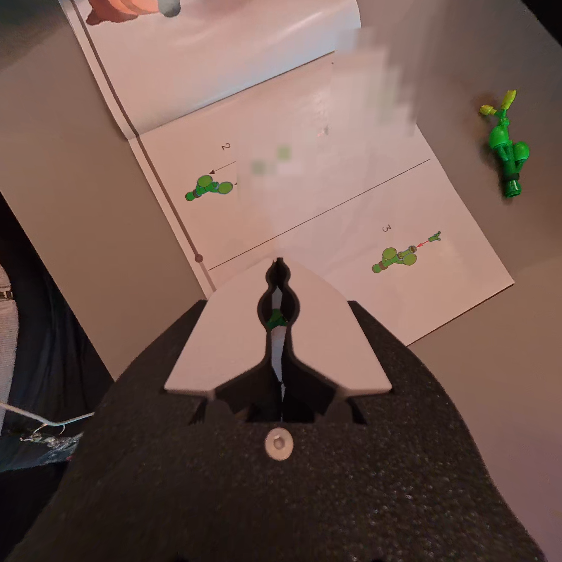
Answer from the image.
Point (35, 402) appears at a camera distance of 220 millimeters.
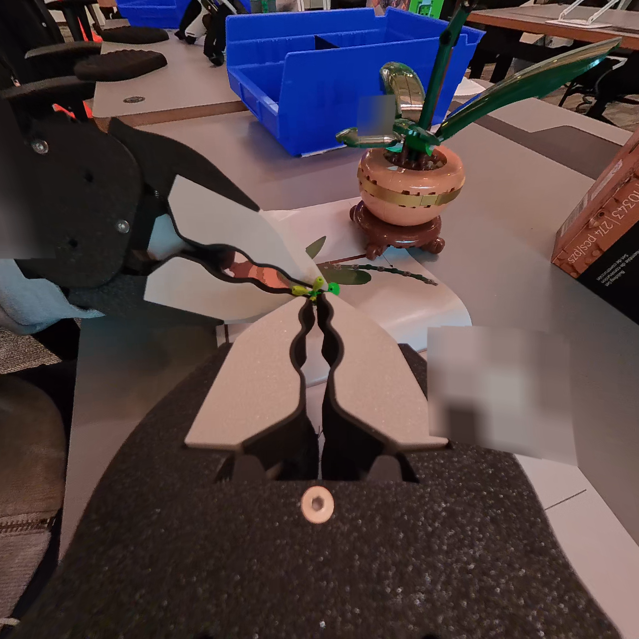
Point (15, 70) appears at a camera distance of 1276 millimeters.
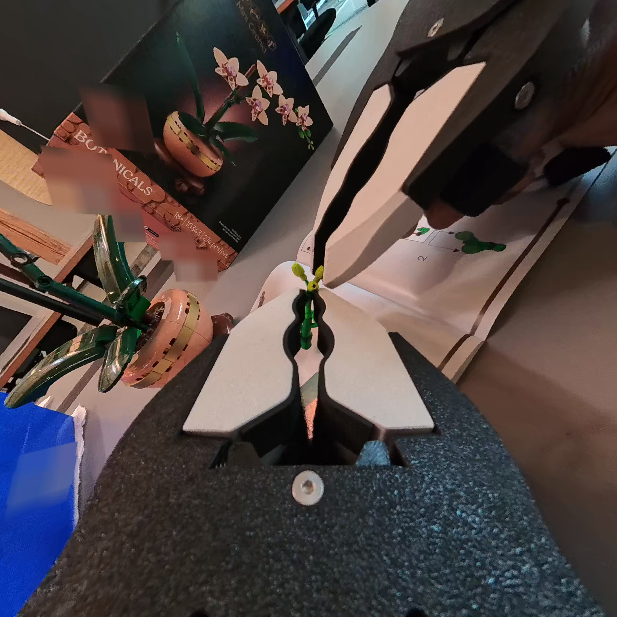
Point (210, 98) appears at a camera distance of 273 millimeters.
